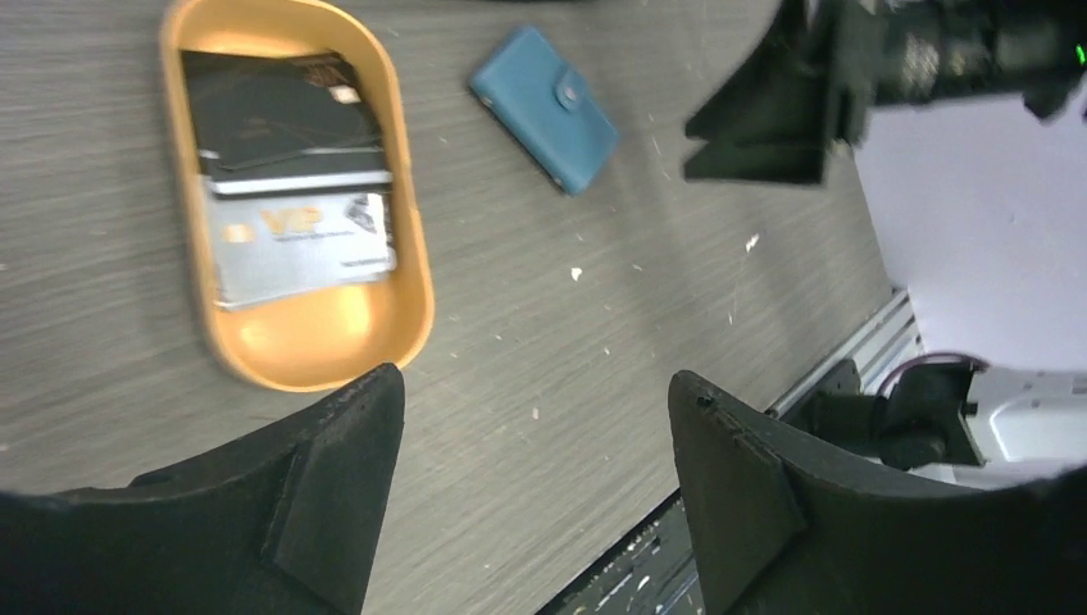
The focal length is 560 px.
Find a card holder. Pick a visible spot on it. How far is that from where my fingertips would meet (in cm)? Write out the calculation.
Where the fingertips would meet: at (534, 377), depth ≈ 14.9 cm
Card holder: at (526, 83), depth ≈ 37.4 cm
Forward = object depth - fingertip depth = 37.4 - 14.9 = 22.5 cm
Right of the fingertips ≈ -0.9 cm
Down from the fingertips ≈ -17.1 cm
Straight-line distance = √(forward² + right² + down²) = √(22.5² + (-0.9)² + (-17.1)²) = 28.3 cm
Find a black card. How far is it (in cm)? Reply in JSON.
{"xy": [281, 108], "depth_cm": 27.3}
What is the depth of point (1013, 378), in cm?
44.0
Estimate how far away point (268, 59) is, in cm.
27.7
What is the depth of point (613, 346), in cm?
41.9
